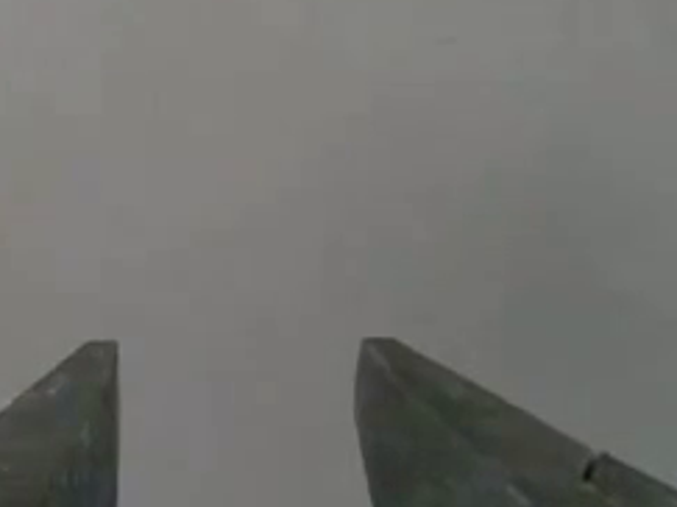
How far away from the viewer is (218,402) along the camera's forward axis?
0.240 meters

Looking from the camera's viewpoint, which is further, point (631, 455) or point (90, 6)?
point (90, 6)

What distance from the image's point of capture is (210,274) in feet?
0.782

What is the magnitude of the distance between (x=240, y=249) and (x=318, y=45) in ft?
0.182

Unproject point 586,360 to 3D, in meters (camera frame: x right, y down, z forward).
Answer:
(0.054, 0.024, 0.219)

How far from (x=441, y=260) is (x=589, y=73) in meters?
0.053

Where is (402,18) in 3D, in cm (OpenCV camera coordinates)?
(1.5, -5.7, 22.2)

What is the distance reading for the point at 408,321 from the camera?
0.227 metres

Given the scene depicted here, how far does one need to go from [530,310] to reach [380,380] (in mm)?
128

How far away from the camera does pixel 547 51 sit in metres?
0.215

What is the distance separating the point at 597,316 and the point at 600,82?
5.2cm

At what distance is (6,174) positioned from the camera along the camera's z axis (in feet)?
0.819

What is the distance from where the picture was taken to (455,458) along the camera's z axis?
0.081 metres

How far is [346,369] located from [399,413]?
0.139m

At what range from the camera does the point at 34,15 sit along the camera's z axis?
244 mm

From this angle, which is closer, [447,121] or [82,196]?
[447,121]

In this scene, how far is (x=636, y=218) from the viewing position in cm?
21.4

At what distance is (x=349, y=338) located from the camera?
0.758ft

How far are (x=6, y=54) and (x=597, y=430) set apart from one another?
0.598 feet

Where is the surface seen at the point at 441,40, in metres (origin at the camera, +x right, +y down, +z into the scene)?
(0.023, -0.051, 0.220)
